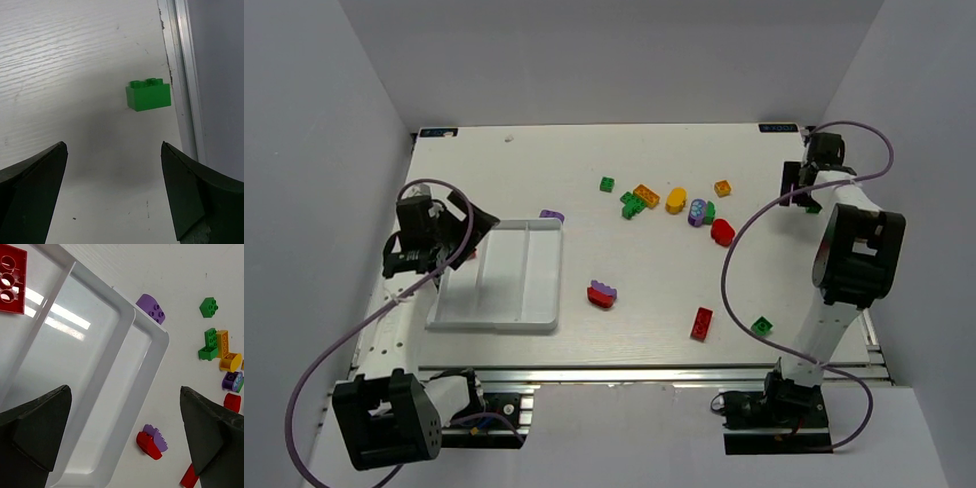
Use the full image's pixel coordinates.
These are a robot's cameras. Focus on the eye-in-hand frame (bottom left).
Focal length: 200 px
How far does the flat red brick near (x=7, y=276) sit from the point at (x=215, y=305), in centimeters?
approx. 39.8 centimeters
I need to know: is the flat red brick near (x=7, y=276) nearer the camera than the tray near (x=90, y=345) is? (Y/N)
Y
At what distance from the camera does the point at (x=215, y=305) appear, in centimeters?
approx. 43.2 centimeters
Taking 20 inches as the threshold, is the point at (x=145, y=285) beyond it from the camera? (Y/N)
N
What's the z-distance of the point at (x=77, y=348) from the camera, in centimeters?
approx. 28.1 centimeters
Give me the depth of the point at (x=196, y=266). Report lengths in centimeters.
approx. 40.2 centimeters
